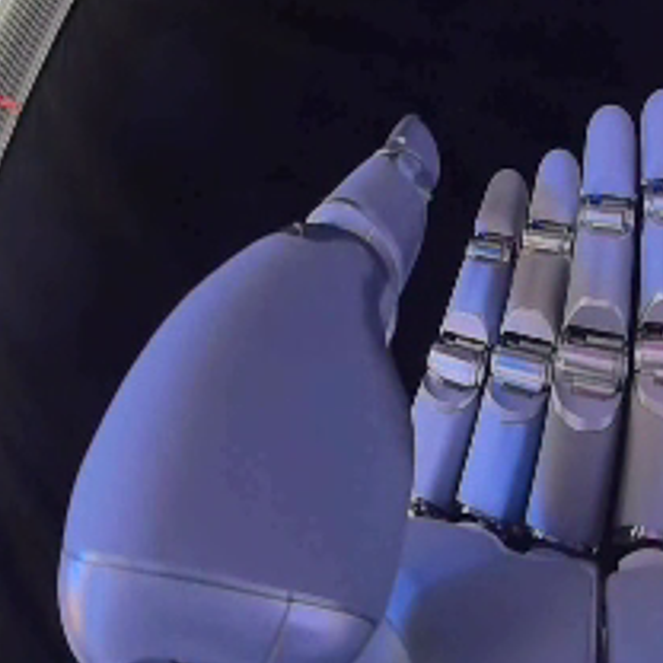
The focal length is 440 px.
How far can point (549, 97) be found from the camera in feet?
1.906

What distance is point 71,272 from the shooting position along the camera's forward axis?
85.7cm

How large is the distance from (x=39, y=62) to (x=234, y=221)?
922 mm

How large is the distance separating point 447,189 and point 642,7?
1.515ft

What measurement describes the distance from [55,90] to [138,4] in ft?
1.018

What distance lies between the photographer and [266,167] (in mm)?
731

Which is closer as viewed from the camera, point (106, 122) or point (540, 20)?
point (540, 20)

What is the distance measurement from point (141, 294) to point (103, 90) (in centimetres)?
47.6

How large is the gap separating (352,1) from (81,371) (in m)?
0.793

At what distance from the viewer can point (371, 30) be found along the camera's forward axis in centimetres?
70.1

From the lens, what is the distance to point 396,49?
0.681m

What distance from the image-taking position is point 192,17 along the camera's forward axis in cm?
85.6

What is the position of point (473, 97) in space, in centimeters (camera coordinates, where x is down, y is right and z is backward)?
(-29.7, 22.5, -62.4)

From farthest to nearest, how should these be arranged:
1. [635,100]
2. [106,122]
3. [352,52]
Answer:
1. [106,122]
2. [352,52]
3. [635,100]

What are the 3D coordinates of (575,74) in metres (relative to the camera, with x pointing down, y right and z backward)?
(-0.322, 0.388, -0.570)

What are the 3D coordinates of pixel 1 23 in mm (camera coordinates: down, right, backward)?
(-673, -984, -924)

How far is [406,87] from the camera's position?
66.5 centimetres

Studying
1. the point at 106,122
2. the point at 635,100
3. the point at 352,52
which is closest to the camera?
the point at 635,100

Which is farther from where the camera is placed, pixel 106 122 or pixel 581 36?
pixel 106 122

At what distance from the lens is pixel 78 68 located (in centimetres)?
97.6

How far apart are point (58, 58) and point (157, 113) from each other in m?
0.526

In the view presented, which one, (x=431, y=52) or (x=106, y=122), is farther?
(x=106, y=122)

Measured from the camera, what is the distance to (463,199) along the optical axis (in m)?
0.608
